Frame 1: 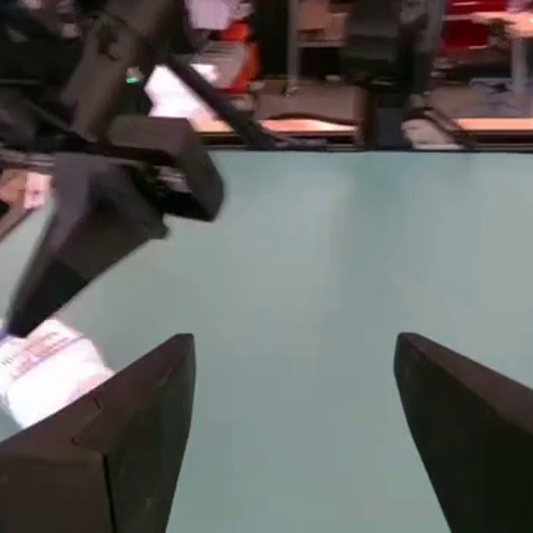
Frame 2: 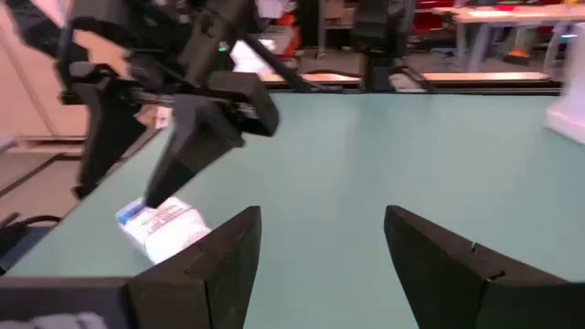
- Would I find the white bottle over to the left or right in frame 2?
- left
